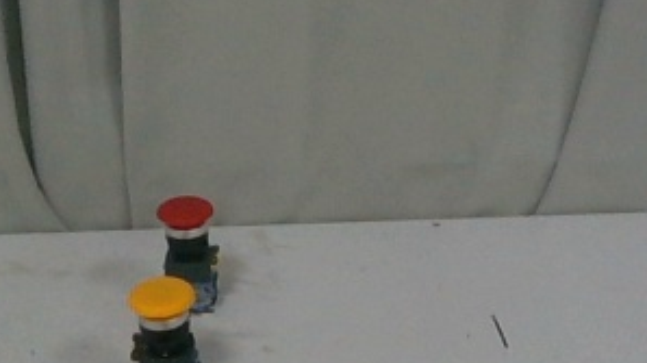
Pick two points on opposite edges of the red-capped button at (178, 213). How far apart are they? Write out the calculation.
Real size ≈ 3.6 cm
Edges: (157, 213), (211, 213)
Size in the image = 211 − 157 = 54 px
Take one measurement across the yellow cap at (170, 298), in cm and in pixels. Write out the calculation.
Real size ≈ 3.7 cm
Edges: (129, 298), (194, 298)
Size in the image = 194 − 129 = 65 px
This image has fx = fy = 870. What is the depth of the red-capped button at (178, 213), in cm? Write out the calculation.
Distance from the camera = focal length × real size / size in the image = 870 × 3.6 / 54 = 58.0 cm
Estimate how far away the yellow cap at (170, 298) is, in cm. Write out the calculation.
Distance from the camera = focal length × real size / size in the image = 870 × 3.7 / 65 = 49.5 cm
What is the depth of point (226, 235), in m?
0.703
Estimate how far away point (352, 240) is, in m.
0.695
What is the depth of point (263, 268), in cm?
65.8
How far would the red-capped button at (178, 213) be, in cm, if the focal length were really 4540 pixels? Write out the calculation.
Distance from the camera = focal length × real size / size in the image = 4540 × 3.6 / 54 = 302.7 cm
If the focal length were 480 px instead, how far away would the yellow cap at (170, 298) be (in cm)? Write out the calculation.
Distance from the camera = focal length × real size / size in the image = 480 × 3.7 / 65 = 27.3 cm
